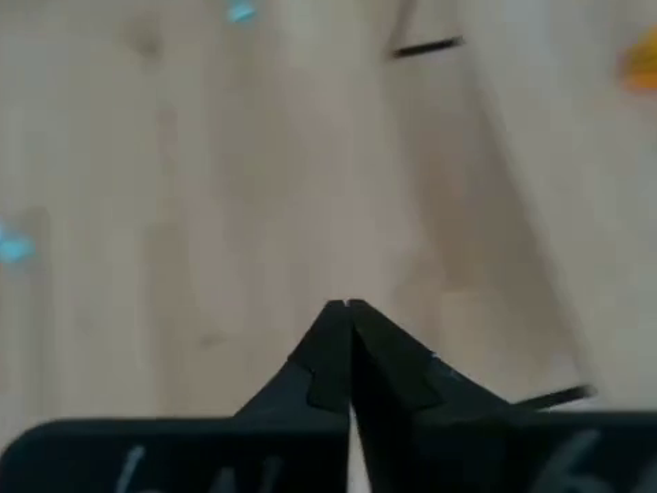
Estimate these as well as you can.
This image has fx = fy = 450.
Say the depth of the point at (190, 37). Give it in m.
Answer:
Maybe 0.505 m.
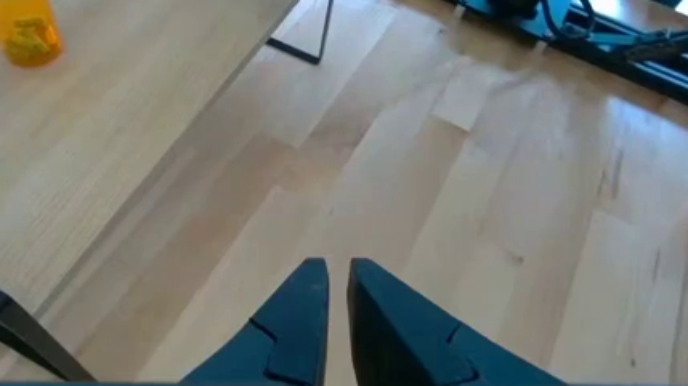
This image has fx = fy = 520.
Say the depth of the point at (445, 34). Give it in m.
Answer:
Maybe 0.651 m.
